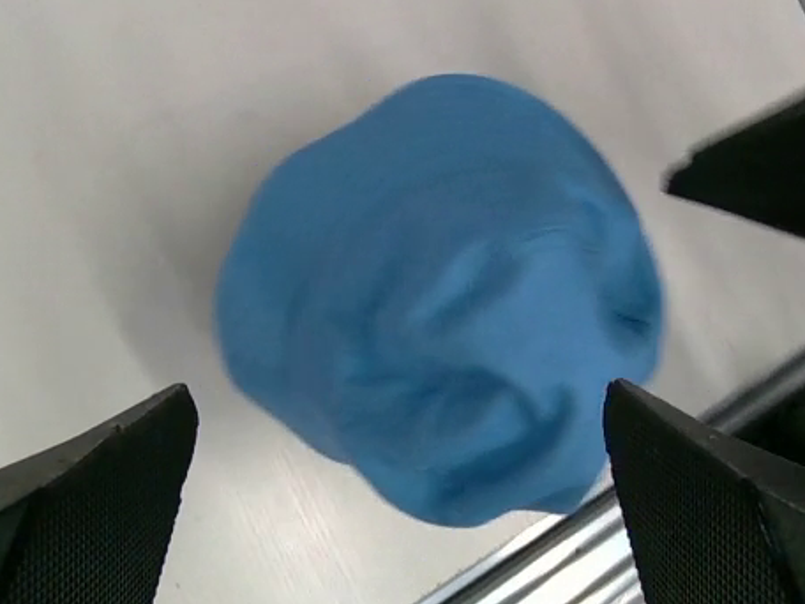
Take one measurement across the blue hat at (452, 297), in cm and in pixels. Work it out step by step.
Physical size ≈ 19.9 cm
Endpoints: (337, 460), (574, 128)
Size in the image = √((574 − 337)² + (460 − 128)²) = 408 px
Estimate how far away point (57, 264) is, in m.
0.457
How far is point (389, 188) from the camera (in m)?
0.310
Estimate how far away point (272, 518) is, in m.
0.476
